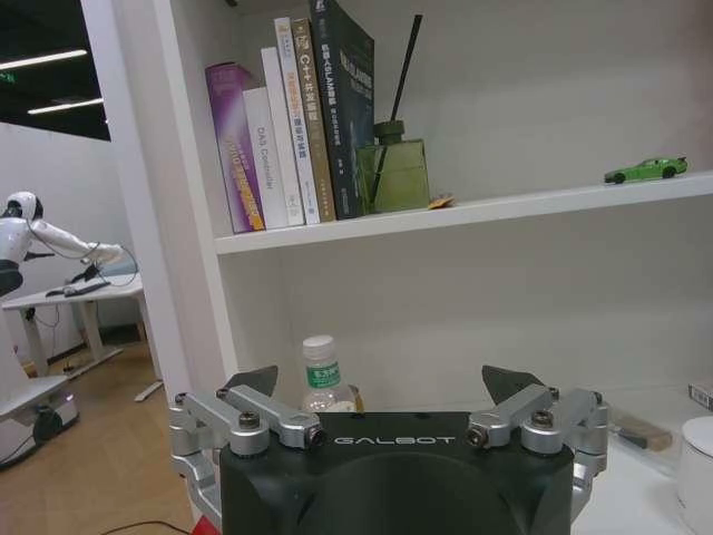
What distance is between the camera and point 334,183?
1.734 ft

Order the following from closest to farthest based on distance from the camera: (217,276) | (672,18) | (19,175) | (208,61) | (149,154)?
1. (217,276)
2. (208,61)
3. (672,18)
4. (149,154)
5. (19,175)

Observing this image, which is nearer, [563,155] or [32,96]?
[563,155]

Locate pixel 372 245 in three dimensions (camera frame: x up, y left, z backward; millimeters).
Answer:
(46, -25, -724)

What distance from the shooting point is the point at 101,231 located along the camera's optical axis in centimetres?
463.5

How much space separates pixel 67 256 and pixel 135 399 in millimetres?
1008

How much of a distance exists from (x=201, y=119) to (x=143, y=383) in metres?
3.138

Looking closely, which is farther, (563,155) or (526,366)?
(526,366)

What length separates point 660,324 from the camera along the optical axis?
0.698 m

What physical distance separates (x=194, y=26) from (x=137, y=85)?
0.279 metres

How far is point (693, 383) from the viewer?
2.246ft

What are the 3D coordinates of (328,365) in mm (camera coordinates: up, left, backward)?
(-112, 36, -539)

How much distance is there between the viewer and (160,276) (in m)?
0.778

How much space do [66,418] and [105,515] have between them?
3.664 ft

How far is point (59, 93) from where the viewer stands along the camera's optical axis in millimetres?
5022

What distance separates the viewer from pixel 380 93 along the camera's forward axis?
0.681 metres

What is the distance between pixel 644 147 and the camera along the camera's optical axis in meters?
0.654
